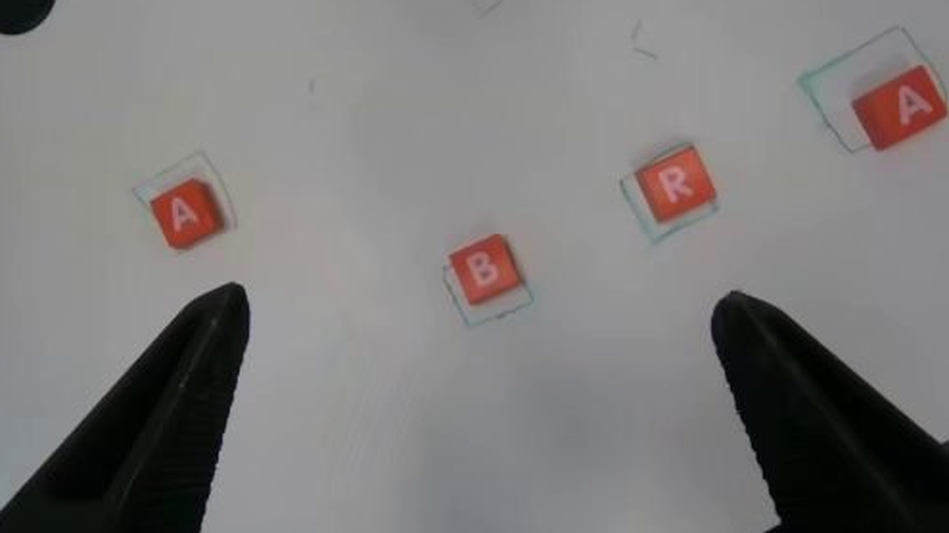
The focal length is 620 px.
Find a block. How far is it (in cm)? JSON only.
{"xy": [902, 106], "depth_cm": 30.6}
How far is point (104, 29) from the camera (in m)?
0.36
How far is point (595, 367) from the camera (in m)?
0.34
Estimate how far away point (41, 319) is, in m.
0.37
